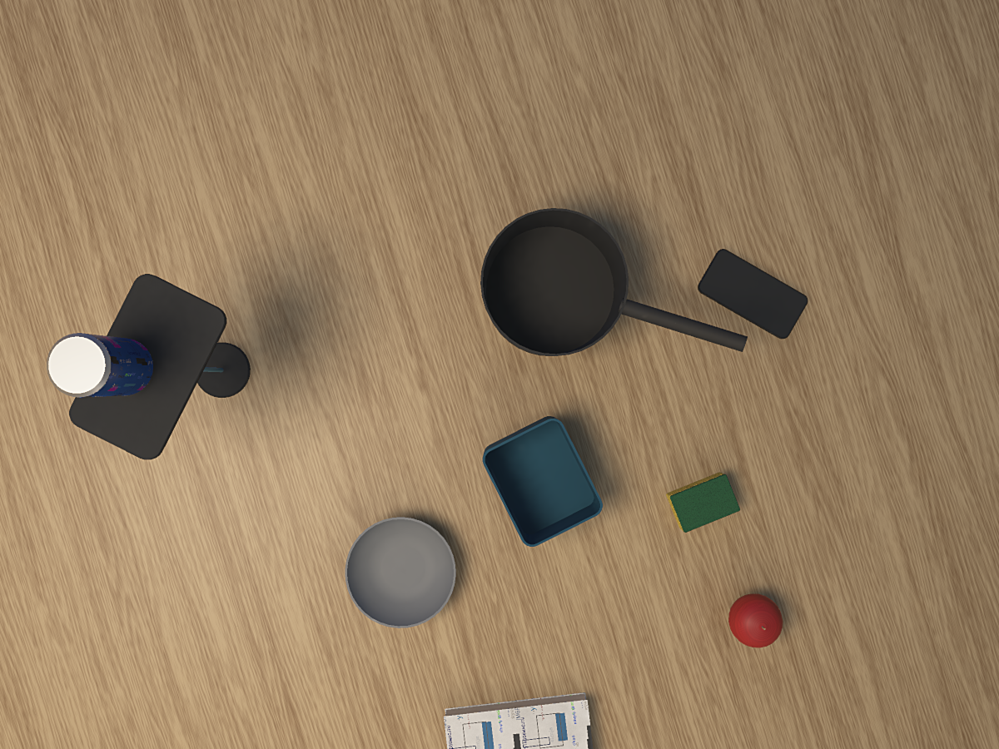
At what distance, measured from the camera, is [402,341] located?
4.373 ft

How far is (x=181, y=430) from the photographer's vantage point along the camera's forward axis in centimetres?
133.2

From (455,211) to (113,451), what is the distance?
61.6 centimetres

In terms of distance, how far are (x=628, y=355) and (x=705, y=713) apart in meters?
0.538

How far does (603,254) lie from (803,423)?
1.265 feet

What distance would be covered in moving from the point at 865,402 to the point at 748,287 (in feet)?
0.794

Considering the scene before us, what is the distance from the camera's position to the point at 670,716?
1328mm

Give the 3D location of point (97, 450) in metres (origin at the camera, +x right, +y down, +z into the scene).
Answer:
(-0.592, 0.112, 1.332)

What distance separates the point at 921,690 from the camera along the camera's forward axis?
1328 millimetres

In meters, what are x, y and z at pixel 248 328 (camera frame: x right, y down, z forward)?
(-0.370, -0.068, 1.333)

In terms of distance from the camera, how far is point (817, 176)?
133.5cm

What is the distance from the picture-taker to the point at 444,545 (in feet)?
4.263

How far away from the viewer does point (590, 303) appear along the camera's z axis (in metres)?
1.329

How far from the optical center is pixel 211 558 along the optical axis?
1.330 m
